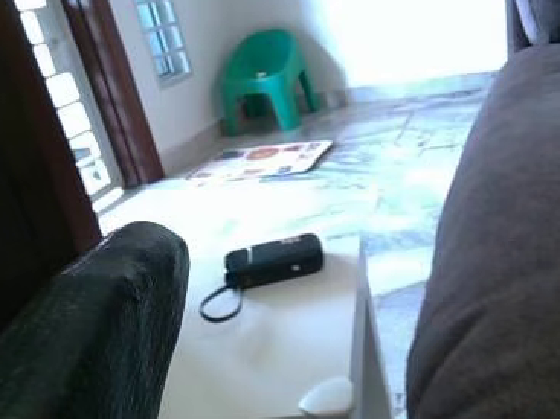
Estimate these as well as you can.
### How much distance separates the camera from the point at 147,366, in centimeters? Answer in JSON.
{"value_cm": 8.5}

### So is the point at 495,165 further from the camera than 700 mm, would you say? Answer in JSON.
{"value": false}

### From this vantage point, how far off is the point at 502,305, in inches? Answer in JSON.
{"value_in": 8.5}

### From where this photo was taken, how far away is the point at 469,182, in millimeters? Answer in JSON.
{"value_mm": 345}

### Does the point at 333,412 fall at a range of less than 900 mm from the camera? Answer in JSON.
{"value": true}

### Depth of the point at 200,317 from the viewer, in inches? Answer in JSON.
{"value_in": 28.6}

